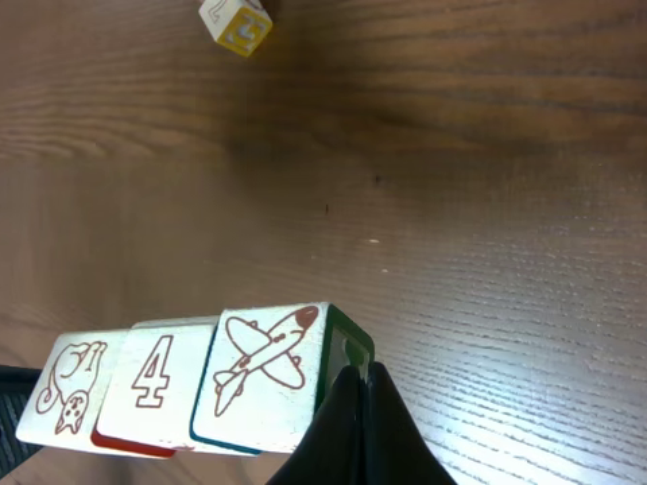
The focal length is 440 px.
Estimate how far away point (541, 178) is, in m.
0.199
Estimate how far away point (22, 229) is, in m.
0.492
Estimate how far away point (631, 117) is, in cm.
18.0
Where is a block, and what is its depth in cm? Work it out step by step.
Pixel: (283, 348)
Endpoints: (267, 451), (303, 304)
Apparent size = sqrt((303 - 267)^2 + (451 - 304)^2) = 151 px
Physical size ≈ 3.1 cm
Depth = focal length * physical size / apparent size = 440 * 3.1 / 151 = 9.0 cm
